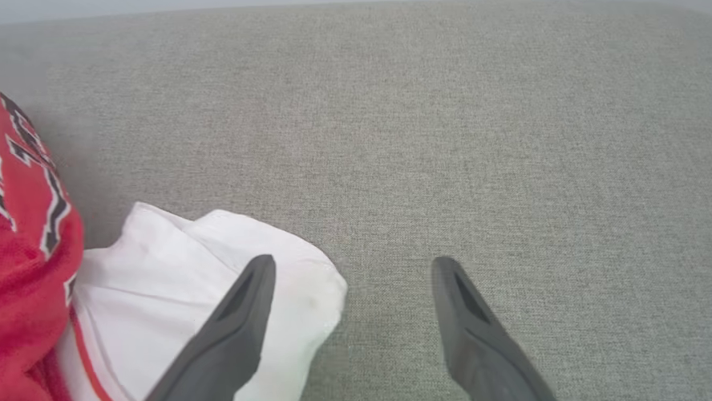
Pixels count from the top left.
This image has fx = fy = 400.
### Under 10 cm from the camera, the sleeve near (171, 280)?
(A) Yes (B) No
(B) No

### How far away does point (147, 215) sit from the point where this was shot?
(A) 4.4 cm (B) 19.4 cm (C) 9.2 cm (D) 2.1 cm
(B) 19.4 cm

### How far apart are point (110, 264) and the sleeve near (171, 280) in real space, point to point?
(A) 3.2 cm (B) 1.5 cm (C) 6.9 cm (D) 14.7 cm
(A) 3.2 cm

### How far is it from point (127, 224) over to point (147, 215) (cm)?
1.0 cm

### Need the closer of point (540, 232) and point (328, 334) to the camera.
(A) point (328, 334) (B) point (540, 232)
(A) point (328, 334)

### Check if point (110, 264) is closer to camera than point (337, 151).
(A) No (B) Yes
(B) Yes

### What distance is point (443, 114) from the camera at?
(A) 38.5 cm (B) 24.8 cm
(B) 24.8 cm

